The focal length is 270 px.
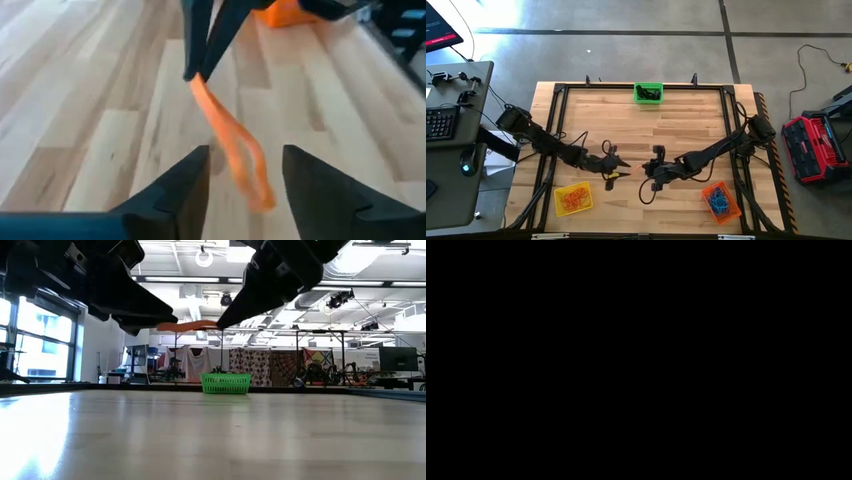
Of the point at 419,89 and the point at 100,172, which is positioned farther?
the point at 419,89

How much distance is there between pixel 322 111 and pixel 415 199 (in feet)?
0.372

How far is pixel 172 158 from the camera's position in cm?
23.4

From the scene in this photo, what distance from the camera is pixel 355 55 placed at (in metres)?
0.370

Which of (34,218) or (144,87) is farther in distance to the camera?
(144,87)

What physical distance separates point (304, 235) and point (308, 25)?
0.410 m

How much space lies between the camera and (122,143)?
24.3cm

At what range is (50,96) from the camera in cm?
28.1

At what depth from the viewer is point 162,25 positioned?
0.402m

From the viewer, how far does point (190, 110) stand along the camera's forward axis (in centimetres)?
27.7

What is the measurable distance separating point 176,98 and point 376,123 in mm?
211

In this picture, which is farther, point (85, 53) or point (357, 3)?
point (85, 53)

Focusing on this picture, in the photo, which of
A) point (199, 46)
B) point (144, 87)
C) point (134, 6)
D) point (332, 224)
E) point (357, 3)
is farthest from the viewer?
point (134, 6)

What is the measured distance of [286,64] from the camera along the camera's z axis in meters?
0.343

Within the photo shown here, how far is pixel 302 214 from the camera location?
0.282 feet

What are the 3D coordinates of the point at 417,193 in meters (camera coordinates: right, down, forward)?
(0.169, 0.061, 0.217)

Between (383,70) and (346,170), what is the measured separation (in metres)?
0.192

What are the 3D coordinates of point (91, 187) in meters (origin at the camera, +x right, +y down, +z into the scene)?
(-0.092, 0.051, 0.212)

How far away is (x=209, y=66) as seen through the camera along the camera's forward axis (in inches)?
5.56

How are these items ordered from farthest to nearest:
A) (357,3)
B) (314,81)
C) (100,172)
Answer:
(314,81) → (100,172) → (357,3)

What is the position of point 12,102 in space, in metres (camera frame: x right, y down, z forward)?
(-0.198, -0.018, 0.273)

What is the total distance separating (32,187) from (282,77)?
0.268 meters
